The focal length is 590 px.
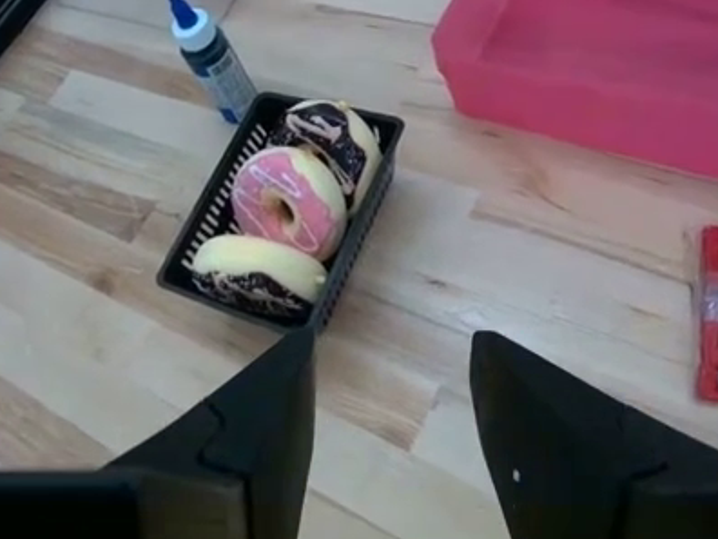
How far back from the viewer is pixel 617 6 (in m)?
0.442

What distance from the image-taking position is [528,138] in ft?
1.360

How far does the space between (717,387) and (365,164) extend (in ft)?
0.761

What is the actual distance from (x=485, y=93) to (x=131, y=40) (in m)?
0.360

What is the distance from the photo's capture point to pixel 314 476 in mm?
355

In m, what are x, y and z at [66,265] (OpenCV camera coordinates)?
(-0.235, -0.003, 0.463)

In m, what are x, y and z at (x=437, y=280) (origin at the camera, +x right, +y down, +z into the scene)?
(0.051, 0.007, 0.388)

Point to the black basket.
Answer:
[200,249]

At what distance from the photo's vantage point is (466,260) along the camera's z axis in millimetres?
388

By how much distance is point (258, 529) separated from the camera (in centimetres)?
6.5

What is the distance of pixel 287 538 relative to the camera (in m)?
0.081

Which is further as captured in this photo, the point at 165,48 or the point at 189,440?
the point at 165,48

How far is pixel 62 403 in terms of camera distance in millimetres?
413

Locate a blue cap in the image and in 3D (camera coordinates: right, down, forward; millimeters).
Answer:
(185, 11), at (-120, -178, 397)

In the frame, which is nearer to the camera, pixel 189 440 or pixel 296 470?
pixel 189 440

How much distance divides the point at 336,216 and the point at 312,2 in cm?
25.8

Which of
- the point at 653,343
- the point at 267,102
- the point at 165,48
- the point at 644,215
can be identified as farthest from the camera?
the point at 165,48

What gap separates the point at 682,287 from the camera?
352mm

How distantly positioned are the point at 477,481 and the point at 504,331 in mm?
89
